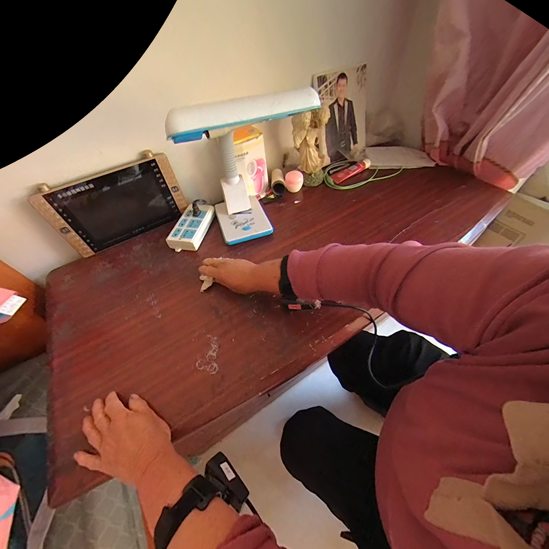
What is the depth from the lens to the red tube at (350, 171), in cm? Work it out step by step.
Edges: (332, 180), (370, 162)
Physical size across the view ≈ 13.7 cm
Size in pixels = sqrt((370 - 332)^2 + (180 - 162)^2) = 42 px
Focal length ≈ 240 px
Distance = focal length * physical size / size in pixels = 240 * 13.7 / 42 = 78.3 cm
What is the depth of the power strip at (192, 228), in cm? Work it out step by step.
Edges: (205, 204), (177, 252)
Physical size across the view ≈ 14.9 cm
Size in pixels = sqrt((205 - 177)^2 + (252 - 204)^2) = 56 px
Distance = focal length * physical size / size in pixels = 240 * 14.9 / 56 = 63.9 cm
